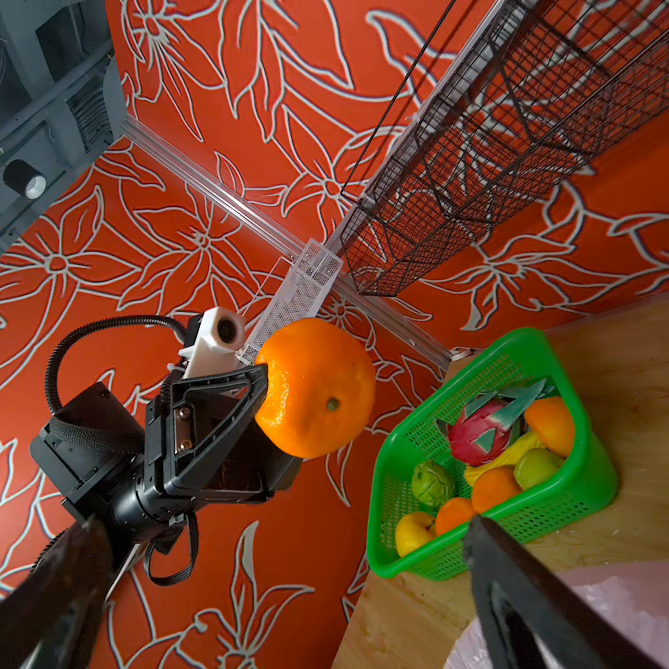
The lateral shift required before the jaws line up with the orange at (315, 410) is 1.5 centimeters to the right.
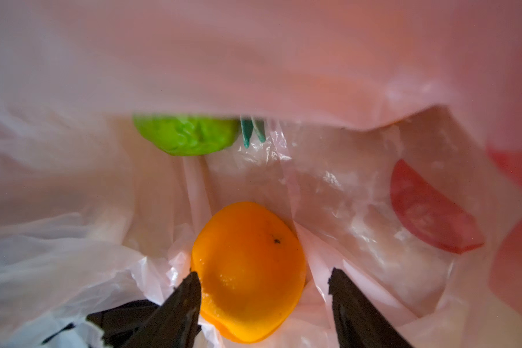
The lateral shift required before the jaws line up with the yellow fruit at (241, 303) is 1.3 centimeters to the left.
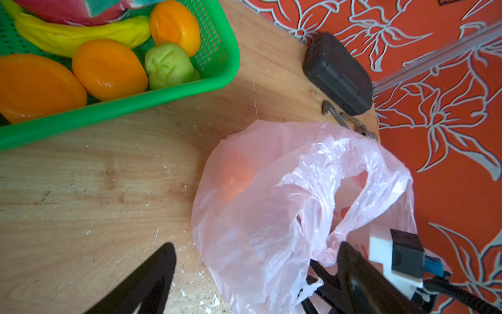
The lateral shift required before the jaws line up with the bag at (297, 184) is 4.3 centimeters to the right.
